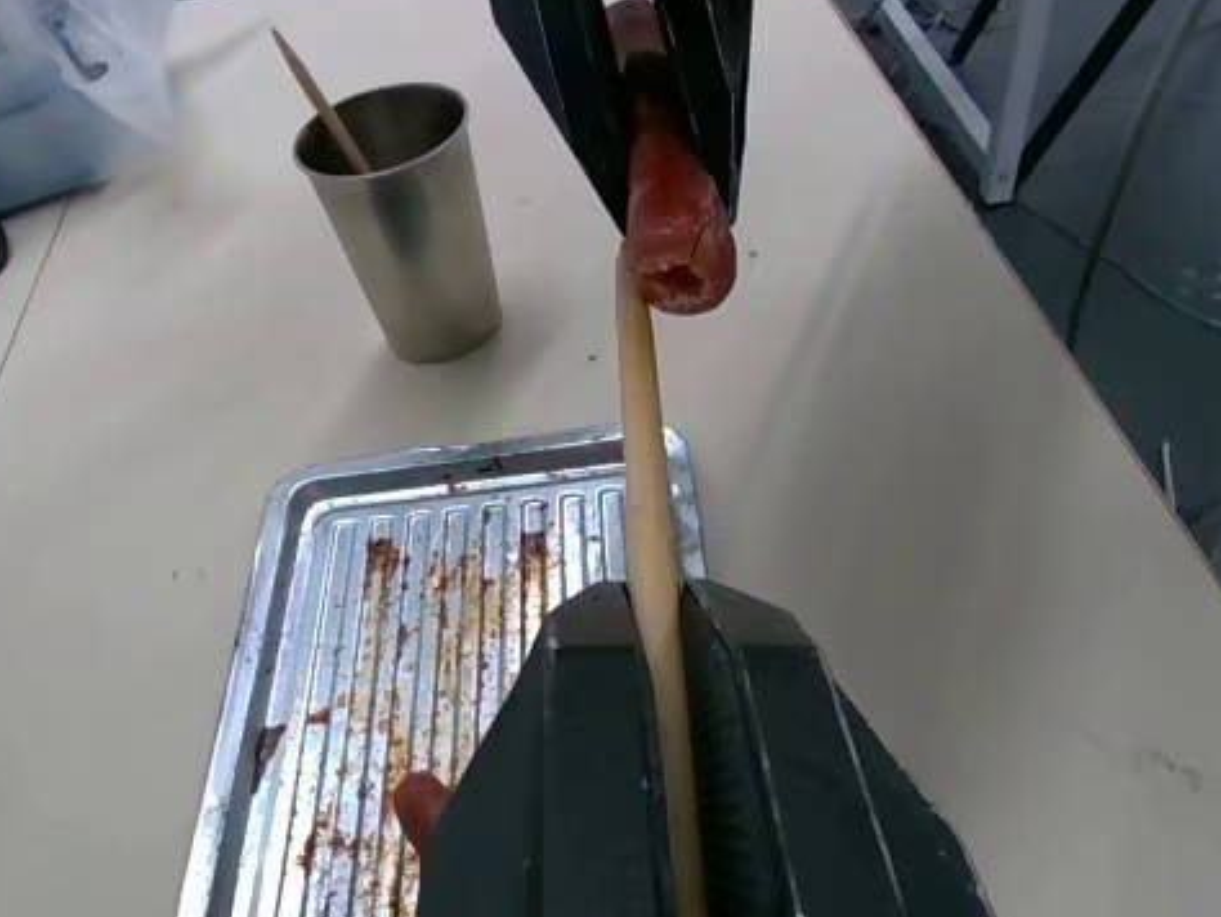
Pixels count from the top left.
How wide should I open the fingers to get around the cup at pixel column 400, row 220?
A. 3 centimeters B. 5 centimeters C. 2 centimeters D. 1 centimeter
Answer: B
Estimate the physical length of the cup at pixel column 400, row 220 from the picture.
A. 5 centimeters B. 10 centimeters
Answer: B
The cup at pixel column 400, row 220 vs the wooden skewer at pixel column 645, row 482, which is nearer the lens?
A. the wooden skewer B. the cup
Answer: A
